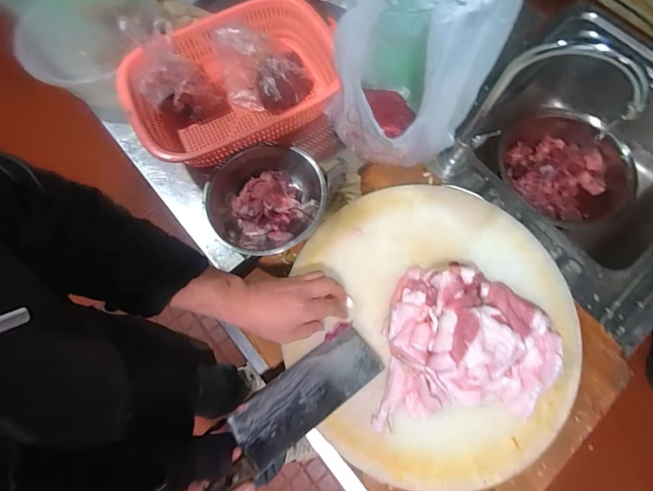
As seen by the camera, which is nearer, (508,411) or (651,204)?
(508,411)

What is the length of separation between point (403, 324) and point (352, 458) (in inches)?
7.24

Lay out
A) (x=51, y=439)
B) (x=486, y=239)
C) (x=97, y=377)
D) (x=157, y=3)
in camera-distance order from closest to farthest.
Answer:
(x=51, y=439)
(x=97, y=377)
(x=486, y=239)
(x=157, y=3)

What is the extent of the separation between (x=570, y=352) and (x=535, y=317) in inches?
3.22

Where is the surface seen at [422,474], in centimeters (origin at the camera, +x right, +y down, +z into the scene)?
(12.4, 29.3, 49.7)

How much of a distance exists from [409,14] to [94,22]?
0.598 m

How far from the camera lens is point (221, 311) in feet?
1.504

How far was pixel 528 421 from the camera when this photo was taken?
20.04 inches

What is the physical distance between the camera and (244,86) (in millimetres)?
667

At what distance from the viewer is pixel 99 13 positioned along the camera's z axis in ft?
2.262

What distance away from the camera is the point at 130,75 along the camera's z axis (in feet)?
1.979

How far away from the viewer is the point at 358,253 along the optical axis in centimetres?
58.0

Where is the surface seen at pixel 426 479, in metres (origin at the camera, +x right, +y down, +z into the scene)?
(0.128, 0.298, 0.496)

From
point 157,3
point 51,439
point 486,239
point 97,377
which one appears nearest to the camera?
point 51,439

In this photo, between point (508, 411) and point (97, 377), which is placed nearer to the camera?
point (97, 377)

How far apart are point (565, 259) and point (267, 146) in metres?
0.550

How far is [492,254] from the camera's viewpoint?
0.575m

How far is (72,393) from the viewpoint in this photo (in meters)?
0.310

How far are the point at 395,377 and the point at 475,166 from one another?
1.371 feet

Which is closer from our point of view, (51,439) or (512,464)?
(51,439)

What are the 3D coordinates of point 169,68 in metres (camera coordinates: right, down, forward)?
(-0.262, -0.296, 0.614)

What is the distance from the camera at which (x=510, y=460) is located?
0.492m

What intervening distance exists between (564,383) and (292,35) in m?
0.722
